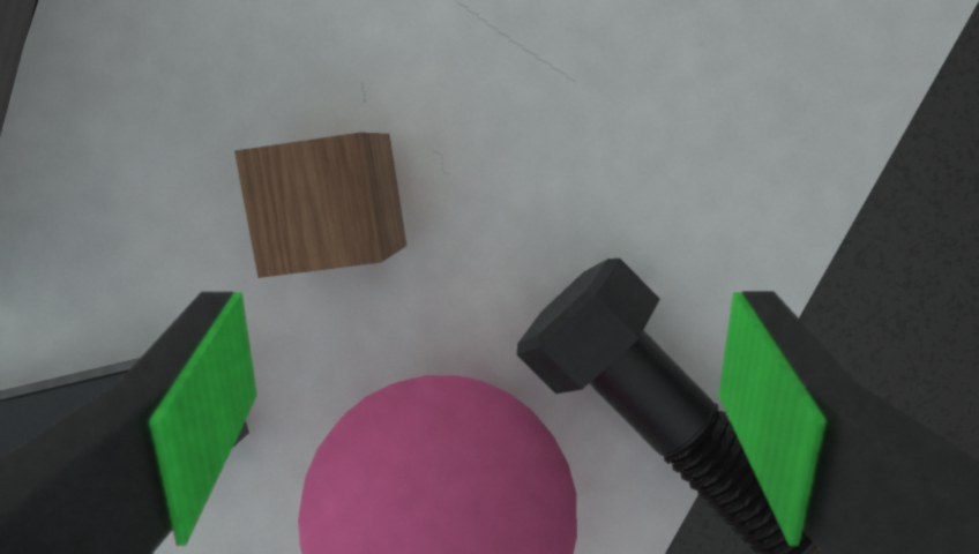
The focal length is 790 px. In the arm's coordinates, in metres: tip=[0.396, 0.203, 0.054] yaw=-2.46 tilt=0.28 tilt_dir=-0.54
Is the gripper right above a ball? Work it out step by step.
Ball: pixel (439, 476)
Where the gripper would land: (521, 260)
Offset right in the picture: about -0.014 m
Offset up in the picture: about -0.036 m
Picture right, in the arm's axes = (cos(yaw), sin(yaw)) = (cos(-2.46), sin(-2.46)) = (-0.777, -0.630)
Picture up, in the arm's axes = (-sin(yaw), cos(yaw)) = (0.630, -0.777)
Move = offset right * picture right + offset up * picture up = -0.014 * (-0.777, -0.630) + (-0.036) * (0.630, -0.777) = (-0.012, 0.037) m
Target = tip + move = (0.396, 0.203) + (-0.012, 0.037) = (0.384, 0.240) m
Distance to move = sqrt((-0.012)^2 + 0.037^2) = 0.039 m
Lined up (within 0.02 m)? 0.039 >= 0.02, so no
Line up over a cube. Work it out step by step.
Cube: pixel (321, 203)
Where the gripper would land: (521, 260)
Offset right in the picture: about -0.045 m
Offset up in the picture: about 0.017 m
Picture right, in the arm's axes = (cos(yaw), sin(yaw)) = (cos(-2.46), sin(-2.46)) = (-0.777, -0.630)
Picture up, in the arm's axes = (-sin(yaw), cos(yaw)) = (0.630, -0.777)
Move = offset right * picture right + offset up * picture up = -0.045 * (-0.777, -0.630) + 0.017 * (0.630, -0.777) = (0.046, 0.015) m
Target = tip + move = (0.396, 0.203) + (0.046, 0.015) = (0.442, 0.218) m
Distance to move = sqrt(0.046^2 + 0.015^2) = 0.048 m
Lined up to begin with (within 0.02 m)? 0.048 >= 0.02, so no
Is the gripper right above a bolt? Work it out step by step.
Bolt: pixel (650, 394)
Where the gripper would land: (521, 260)
Offset right in the picture: about 0.032 m
Offset up in the picture: about -0.029 m
Picture right, in the arm's axes = (cos(yaw), sin(yaw)) = (cos(-2.46), sin(-2.46)) = (-0.777, -0.630)
Picture up, in the arm's axes = (-sin(yaw), cos(yaw)) = (0.630, -0.777)
Move = offset right * picture right + offset up * picture up = 0.032 * (-0.777, -0.630) + (-0.029) * (0.630, -0.777) = (-0.043, 0.002) m
Target = tip + move = (0.396, 0.203) + (-0.043, 0.002) = (0.353, 0.205) m
Distance to move = sqrt((-0.043)^2 + 0.002^2) = 0.043 m
Lined up (within 0.02 m)? 0.043 >= 0.02, so no
